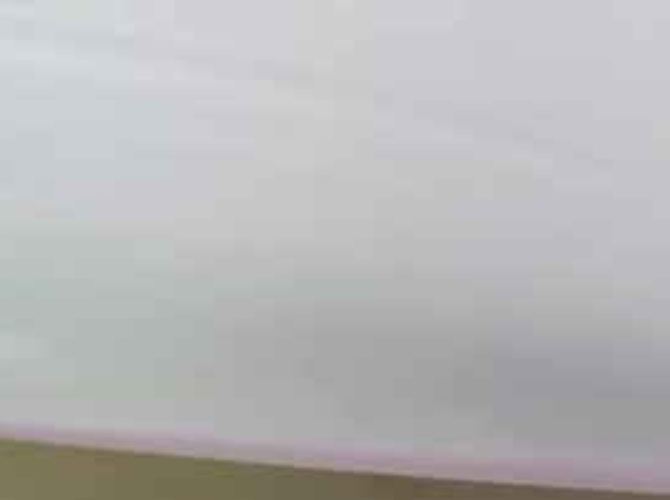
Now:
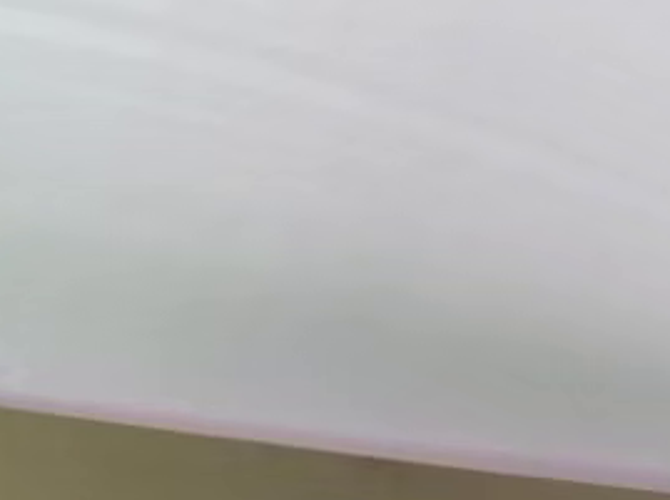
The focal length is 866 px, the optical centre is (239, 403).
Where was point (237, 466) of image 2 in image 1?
[250, 488]
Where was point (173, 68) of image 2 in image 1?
[159, 97]
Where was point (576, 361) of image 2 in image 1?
[593, 369]
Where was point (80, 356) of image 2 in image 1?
[87, 384]
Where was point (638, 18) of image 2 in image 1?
[640, 21]
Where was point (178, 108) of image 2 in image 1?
[167, 137]
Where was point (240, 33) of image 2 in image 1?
[225, 59]
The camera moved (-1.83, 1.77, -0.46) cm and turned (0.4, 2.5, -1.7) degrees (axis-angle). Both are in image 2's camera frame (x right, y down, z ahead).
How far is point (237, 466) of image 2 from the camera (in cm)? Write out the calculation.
Same point in image 1: (250, 488)
Lens distortion: small
Corrected for the turn = (250, 488) rotated by (-0.4, -2.5, 1.7) degrees = (210, 494)
Shift in y = 494 - 466 = 28 px
Pixels from centre = 494 - 403 = 91 px
Depth = (focal length · move down - pixels from centre · move ahead) / shift = (866 · 1.77 - 91 · (-0.46)) / 28 = (1532.82 - (-41.86)) / 28 = 1574.68 / 28 = 56.2 cm
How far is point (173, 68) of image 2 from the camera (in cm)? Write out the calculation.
Same point in image 1: (159, 97)
Lens distortion: too large to triangulate
Estimated depth ≈ 38.0 cm
